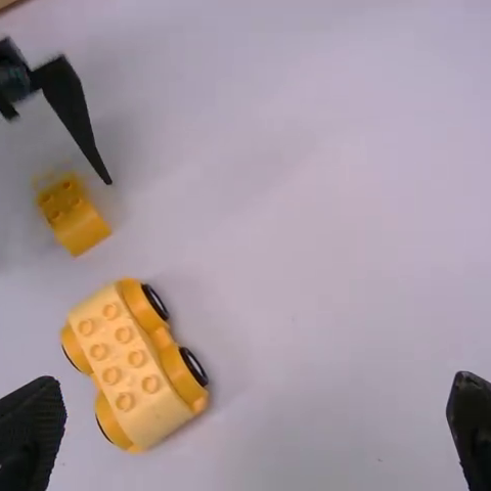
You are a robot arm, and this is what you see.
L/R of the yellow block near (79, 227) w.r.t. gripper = left
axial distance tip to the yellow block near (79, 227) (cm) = 18.0
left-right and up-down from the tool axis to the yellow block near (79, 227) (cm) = left 11.8 and down 3.2
